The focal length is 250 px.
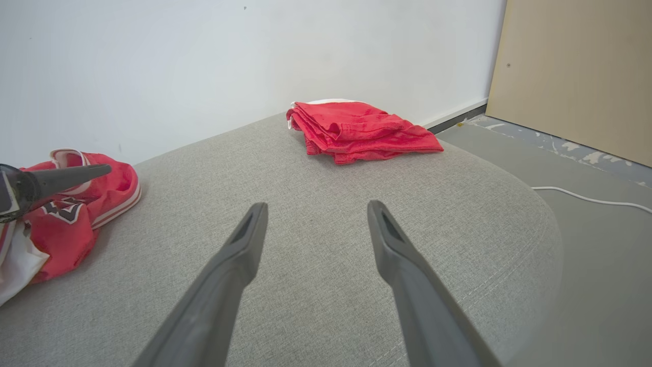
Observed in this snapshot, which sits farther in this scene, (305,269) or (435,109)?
(435,109)

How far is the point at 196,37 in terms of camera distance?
0.520 m

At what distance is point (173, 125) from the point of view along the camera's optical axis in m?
0.582

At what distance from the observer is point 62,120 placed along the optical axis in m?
0.484

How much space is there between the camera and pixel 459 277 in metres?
0.201

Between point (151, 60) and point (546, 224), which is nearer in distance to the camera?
point (546, 224)

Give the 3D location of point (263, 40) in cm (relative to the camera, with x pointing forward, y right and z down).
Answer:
(57.6, -14.7, -38.0)

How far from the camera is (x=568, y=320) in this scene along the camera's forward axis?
1.314 ft

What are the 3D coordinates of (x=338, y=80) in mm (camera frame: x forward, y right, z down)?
(700, 34, -344)

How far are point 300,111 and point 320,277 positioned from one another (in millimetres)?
237

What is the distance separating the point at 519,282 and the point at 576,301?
0.377 m

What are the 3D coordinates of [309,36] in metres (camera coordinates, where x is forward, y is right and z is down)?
(0.612, -0.042, -0.414)

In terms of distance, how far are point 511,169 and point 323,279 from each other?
30.94 inches

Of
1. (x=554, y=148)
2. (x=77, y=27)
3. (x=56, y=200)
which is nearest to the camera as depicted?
(x=56, y=200)

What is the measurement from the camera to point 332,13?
608mm

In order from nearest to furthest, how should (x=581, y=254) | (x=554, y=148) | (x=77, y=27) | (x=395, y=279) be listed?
(x=395, y=279)
(x=77, y=27)
(x=581, y=254)
(x=554, y=148)

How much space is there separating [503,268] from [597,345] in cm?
36.9

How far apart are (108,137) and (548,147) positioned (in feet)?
4.030

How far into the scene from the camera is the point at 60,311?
20.1 centimetres

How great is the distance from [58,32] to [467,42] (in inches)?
42.62

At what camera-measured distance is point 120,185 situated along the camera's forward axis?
292 millimetres

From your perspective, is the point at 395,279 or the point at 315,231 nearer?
the point at 395,279

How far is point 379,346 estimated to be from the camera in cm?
17.2
